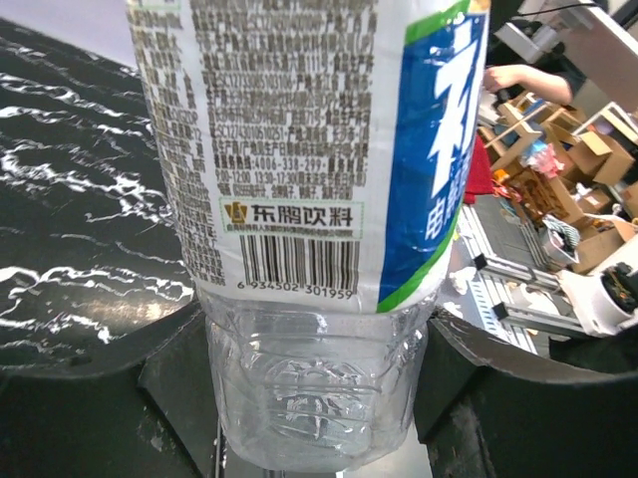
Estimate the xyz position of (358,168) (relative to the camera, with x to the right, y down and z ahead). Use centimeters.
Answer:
(0.6, -1.2, 6.3)

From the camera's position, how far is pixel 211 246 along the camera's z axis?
0.242 feet

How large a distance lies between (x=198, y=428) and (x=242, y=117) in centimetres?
8.7

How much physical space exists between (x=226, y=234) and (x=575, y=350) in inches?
37.22

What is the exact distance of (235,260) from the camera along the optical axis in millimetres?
75

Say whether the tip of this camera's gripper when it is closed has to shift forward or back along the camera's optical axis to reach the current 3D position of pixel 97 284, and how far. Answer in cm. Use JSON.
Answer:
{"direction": "forward", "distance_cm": 24.6}

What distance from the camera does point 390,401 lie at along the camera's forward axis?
104mm

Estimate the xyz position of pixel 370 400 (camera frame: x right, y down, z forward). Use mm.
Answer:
(13, 41, 101)

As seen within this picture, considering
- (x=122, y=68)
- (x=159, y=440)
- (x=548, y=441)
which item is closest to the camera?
(x=548, y=441)

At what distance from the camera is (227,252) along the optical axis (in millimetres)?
74

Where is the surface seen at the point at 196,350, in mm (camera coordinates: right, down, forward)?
(-33, 29, 103)

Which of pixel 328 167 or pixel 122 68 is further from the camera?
pixel 122 68

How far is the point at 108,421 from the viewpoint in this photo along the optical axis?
0.201 ft

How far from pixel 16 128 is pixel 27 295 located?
21.9 cm

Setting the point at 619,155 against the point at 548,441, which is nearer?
the point at 548,441

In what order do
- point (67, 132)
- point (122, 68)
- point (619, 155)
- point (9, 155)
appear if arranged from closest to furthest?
1. point (9, 155)
2. point (67, 132)
3. point (122, 68)
4. point (619, 155)

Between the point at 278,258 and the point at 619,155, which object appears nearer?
the point at 278,258

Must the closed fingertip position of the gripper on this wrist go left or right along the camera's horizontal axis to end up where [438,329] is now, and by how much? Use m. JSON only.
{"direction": "right", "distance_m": 0.032}

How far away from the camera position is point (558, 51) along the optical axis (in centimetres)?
78.0

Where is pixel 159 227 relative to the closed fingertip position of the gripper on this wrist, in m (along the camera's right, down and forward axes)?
(-0.194, -0.038, 0.321)

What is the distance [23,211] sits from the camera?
0.399 metres

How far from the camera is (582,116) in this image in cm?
378.3

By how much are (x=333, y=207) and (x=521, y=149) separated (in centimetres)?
361.6

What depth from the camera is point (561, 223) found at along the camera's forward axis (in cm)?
297.0

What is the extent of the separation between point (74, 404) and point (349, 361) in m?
0.057

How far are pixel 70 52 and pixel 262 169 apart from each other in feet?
2.185

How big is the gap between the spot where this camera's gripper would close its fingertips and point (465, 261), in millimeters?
686
